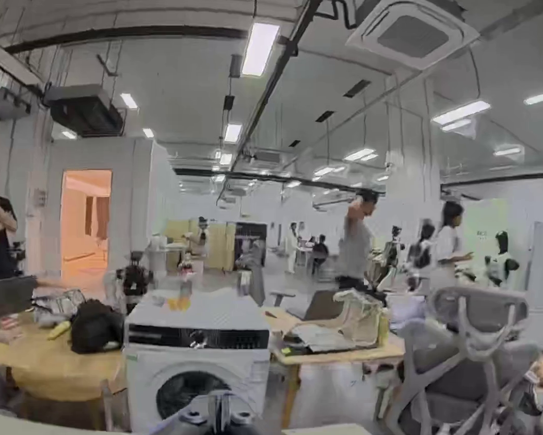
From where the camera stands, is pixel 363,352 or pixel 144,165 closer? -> Pixel 363,352
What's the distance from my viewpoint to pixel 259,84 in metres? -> 7.30 m
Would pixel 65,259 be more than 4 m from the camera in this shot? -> Yes
